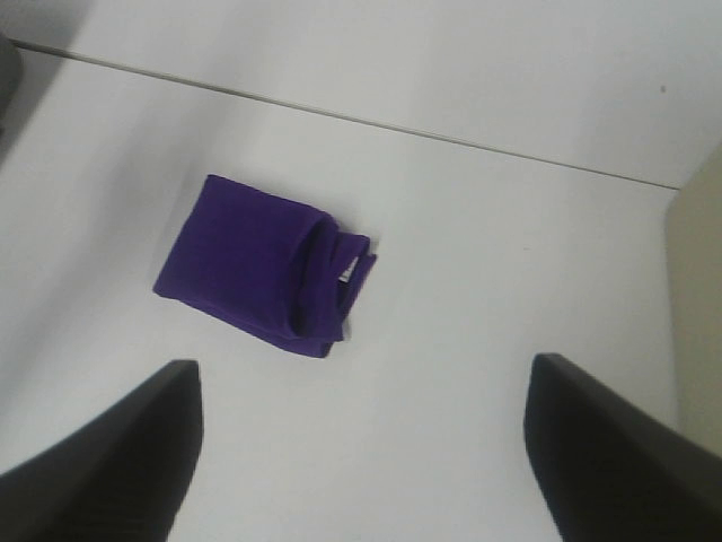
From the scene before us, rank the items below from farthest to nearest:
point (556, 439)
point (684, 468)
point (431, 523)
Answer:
1. point (431, 523)
2. point (556, 439)
3. point (684, 468)

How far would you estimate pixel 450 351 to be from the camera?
18.43 inches

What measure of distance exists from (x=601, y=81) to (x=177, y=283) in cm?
42.7

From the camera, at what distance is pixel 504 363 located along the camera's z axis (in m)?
0.460

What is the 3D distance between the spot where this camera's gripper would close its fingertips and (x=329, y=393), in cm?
36.1

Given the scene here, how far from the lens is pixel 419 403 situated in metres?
0.459

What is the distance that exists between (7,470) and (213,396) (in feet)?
0.614

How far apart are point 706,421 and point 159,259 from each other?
0.461 m

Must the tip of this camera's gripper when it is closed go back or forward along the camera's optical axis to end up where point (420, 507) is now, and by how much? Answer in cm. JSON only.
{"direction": "forward", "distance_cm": 31.5}

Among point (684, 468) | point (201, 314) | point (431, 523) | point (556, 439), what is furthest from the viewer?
point (201, 314)

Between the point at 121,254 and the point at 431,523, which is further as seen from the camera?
the point at 121,254

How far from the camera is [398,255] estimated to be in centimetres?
49.7

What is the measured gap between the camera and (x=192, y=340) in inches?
19.61

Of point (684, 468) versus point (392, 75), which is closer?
point (684, 468)

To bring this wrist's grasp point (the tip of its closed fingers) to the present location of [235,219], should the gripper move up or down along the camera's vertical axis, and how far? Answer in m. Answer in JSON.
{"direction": "up", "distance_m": 0.060}

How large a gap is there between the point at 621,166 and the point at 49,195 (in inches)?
21.14

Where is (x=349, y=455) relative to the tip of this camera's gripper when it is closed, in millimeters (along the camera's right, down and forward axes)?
(-10, 132, 333)

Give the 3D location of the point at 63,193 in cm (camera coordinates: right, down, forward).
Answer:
(-29.0, -5.7, 55.6)

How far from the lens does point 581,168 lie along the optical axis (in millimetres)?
504

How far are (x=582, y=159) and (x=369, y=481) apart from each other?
12.96 inches

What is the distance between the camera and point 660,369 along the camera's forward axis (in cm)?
44.4

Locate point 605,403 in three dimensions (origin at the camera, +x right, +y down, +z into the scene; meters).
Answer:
(0.041, 0.025, 0.095)

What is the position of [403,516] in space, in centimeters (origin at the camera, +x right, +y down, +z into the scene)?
(3.2, 20.3, 43.5)

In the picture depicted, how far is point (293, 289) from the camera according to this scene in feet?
1.589

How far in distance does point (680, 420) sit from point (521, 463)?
0.125m

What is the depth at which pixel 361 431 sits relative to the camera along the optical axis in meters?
0.458
